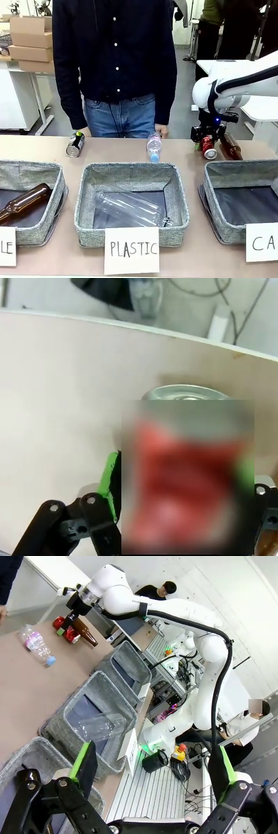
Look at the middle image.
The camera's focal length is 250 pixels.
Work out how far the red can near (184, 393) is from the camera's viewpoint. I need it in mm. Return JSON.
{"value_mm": 133}
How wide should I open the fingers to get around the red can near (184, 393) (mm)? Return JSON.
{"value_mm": 41}
